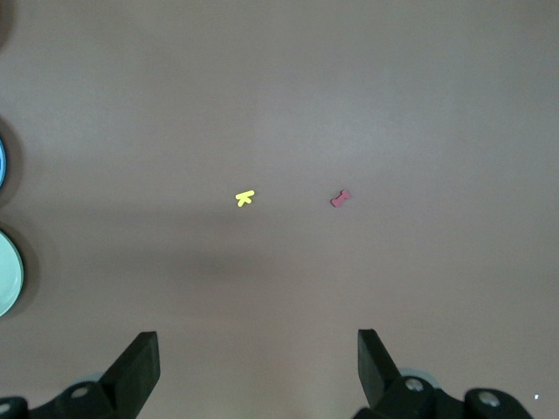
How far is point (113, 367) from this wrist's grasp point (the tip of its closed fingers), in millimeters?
67

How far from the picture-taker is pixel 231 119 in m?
0.579

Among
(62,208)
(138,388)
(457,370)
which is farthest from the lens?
(457,370)

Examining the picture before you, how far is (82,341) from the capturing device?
0.637 meters

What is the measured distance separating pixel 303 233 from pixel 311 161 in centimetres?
12.9

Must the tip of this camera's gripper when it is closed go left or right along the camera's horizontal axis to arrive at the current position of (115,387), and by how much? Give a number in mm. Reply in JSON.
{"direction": "left", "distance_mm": 45}

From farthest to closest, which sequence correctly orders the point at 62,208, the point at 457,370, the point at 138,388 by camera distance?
the point at 457,370
the point at 62,208
the point at 138,388

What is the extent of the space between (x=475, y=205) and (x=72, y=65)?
741mm

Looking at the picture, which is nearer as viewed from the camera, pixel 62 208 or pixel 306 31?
pixel 306 31

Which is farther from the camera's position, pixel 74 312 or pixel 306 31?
pixel 74 312

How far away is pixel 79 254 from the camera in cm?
61.3

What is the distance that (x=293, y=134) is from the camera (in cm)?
58.3

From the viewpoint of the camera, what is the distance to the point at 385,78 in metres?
0.569

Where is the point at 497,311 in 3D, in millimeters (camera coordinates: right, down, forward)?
(403, 187, 625)

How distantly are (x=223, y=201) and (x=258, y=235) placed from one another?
0.087 m

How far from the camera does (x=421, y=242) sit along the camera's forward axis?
60.7 centimetres

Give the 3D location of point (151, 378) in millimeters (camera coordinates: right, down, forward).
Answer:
(-53, 69, 138)

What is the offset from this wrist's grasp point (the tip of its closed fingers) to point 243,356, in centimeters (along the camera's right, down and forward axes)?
(-6.1, 21.7, 47.6)

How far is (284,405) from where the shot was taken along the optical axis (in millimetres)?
654

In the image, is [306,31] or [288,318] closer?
[306,31]

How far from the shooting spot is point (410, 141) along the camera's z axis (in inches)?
22.97

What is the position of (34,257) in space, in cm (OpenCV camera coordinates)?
(-45.3, 8.5, 61.4)

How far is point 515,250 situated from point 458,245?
105mm

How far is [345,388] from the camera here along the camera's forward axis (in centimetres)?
64.8

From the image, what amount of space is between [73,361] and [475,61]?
910 millimetres

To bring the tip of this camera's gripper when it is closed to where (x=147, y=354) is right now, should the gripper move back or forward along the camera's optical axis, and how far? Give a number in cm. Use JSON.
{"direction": "back", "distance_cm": 3.0}

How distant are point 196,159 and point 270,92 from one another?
0.172 metres
